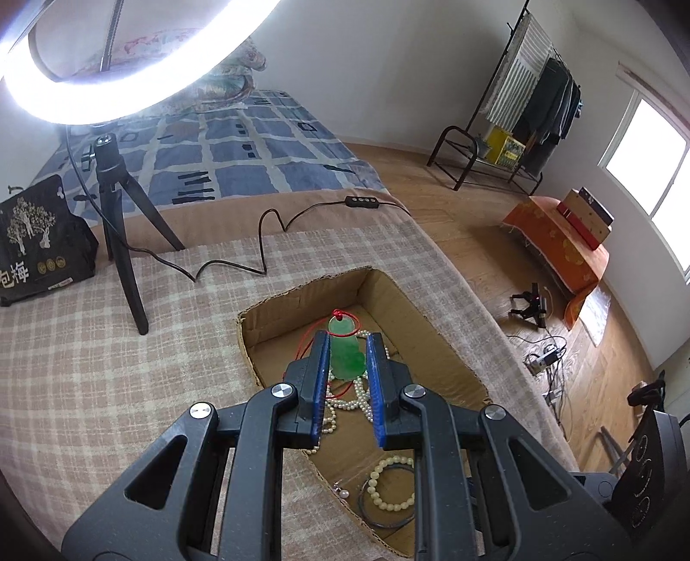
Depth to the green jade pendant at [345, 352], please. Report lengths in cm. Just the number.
11.7

